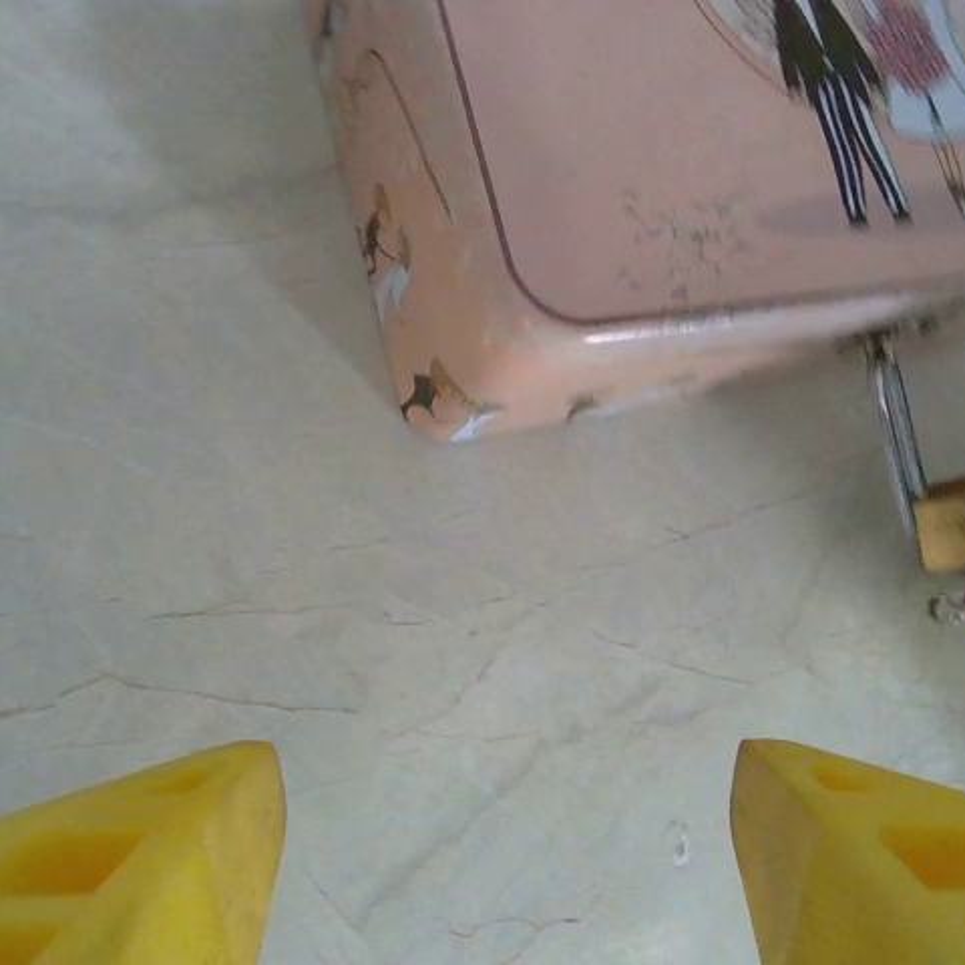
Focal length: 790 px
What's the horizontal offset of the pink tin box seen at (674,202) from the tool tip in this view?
That's 1.4 inches to the right.
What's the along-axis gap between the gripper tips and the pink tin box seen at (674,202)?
Around 4.1 inches to go.
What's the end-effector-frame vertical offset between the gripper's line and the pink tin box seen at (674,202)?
I'd say 2.1 inches up.
